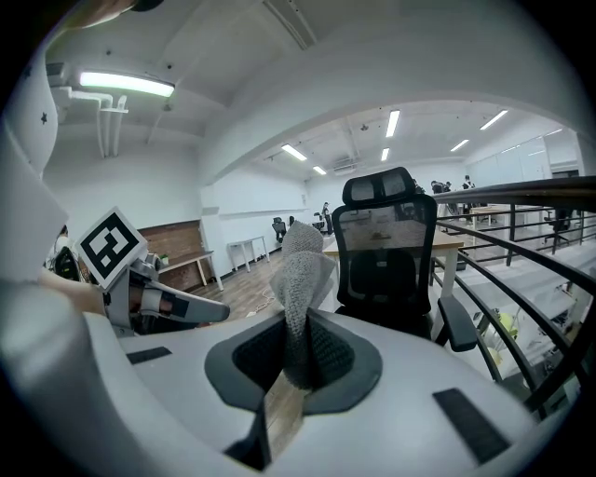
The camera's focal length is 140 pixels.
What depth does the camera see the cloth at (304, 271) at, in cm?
That's 10.7 centimeters.
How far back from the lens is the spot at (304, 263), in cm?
The depth is 11.1 centimeters.
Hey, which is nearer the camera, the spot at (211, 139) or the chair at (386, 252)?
The chair at (386, 252) is closest.
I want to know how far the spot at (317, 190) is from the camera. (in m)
The spot at (317, 190) sits about 6.287 meters away.
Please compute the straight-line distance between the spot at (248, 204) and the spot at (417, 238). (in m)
That's roughly 3.903 meters.
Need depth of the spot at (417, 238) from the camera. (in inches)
I'd say 20.3 inches.
